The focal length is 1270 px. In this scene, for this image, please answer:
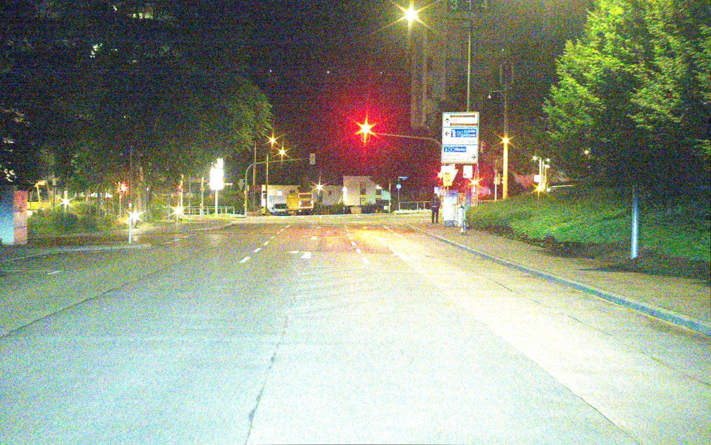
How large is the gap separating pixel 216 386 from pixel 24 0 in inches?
1102

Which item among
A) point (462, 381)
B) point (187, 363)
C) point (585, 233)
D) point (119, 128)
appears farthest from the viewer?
point (119, 128)

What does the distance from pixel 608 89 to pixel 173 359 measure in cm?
1952

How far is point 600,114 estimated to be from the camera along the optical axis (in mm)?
28092

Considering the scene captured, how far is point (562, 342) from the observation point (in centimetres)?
1380

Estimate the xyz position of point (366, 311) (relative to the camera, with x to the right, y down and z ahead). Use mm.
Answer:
(181, 1243, 16947)

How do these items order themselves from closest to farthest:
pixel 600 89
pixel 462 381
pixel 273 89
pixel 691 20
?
pixel 462 381 < pixel 691 20 < pixel 600 89 < pixel 273 89

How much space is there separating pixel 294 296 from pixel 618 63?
11.5 m

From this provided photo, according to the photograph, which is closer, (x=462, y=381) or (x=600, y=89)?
(x=462, y=381)

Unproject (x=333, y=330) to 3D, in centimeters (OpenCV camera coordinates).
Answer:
(-22, 128, 1458)

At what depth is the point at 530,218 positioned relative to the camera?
5348 centimetres

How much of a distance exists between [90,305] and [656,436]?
10.5 meters

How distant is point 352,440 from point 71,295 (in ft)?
39.0

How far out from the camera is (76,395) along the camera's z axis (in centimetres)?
951

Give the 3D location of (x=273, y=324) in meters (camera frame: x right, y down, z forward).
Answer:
(-0.95, 1.26, 15.12)

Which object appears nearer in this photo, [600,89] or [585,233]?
[600,89]

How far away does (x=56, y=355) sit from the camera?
38.9 feet

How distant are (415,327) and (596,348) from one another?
2515 mm

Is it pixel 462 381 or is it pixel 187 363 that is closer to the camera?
pixel 462 381

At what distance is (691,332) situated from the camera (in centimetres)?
1538

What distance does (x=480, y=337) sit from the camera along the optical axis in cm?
1419

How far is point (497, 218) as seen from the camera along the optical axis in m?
58.4

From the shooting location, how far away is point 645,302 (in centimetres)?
1887
